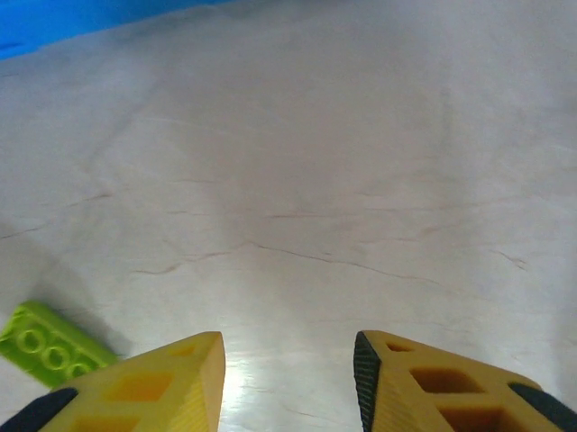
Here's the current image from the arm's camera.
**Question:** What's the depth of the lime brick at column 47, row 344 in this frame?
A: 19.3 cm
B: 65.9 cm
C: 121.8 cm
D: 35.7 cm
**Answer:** A

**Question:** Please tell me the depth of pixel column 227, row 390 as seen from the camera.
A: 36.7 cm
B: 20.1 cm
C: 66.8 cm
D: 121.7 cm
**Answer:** B

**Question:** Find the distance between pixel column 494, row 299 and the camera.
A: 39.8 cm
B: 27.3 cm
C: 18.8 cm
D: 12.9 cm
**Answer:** C

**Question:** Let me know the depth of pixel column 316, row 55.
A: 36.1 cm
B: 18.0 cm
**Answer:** B

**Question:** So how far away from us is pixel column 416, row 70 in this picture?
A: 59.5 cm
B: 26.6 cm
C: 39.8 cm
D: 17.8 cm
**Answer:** D

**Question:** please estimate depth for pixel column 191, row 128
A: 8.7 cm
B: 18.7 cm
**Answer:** B

